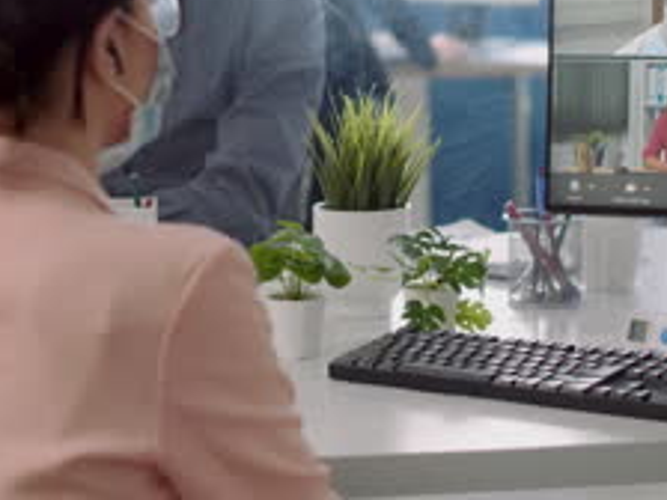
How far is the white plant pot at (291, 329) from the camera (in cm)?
205.3
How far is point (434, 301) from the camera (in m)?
2.168
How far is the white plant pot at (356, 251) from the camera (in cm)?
242.8
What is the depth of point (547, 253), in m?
2.367
